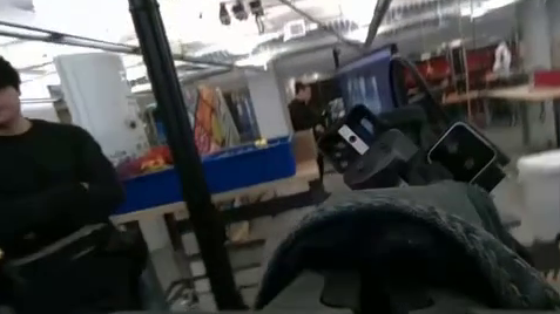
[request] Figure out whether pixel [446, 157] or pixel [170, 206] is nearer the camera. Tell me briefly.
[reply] In the comparison between pixel [170, 206] and pixel [446, 157], the closer to the camera is pixel [446, 157].
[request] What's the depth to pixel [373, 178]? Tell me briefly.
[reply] Relative to the camera, pixel [373, 178] sits at a depth of 280mm.
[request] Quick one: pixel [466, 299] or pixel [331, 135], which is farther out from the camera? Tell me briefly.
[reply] Out of pixel [331, 135] and pixel [466, 299], the one further from the camera is pixel [331, 135].
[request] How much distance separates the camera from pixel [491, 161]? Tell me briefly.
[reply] In this image, the depth of pixel [491, 161] is roughly 301mm.
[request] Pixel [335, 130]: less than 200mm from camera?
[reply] No.
